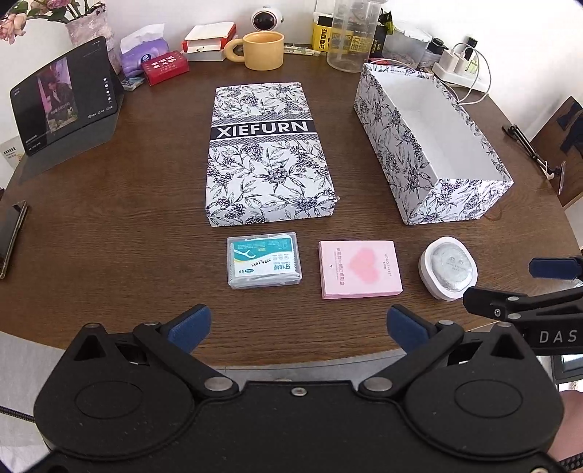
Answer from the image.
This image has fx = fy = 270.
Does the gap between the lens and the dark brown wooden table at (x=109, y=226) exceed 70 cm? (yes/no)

no

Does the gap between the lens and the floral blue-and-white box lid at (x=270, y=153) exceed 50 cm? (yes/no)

no

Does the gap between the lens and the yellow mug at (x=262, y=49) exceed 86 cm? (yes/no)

no

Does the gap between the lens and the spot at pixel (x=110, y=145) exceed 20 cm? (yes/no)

yes

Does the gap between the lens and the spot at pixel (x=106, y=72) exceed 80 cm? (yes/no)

no

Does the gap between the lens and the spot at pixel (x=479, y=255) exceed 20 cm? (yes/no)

yes

